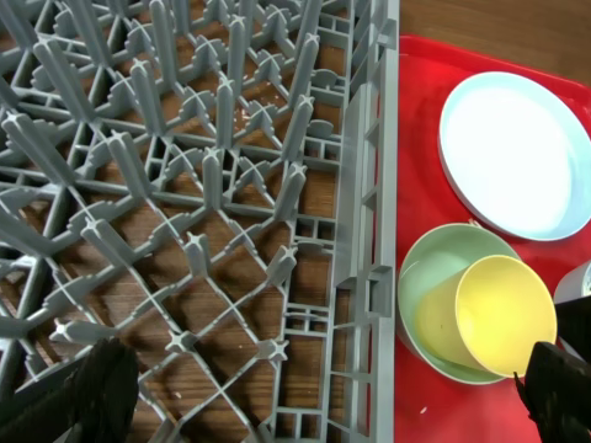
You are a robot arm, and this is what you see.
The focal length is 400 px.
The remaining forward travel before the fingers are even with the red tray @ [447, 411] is 15cm.
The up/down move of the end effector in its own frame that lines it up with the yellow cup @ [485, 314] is 13cm down.
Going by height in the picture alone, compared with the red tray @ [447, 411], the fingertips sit higher.
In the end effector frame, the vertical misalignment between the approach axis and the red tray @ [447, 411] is 20cm down.
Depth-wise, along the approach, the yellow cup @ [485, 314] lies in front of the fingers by 18cm.
